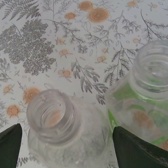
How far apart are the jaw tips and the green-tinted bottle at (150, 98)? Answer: 2.6 inches.
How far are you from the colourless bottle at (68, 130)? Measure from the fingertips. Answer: 1.7 inches.
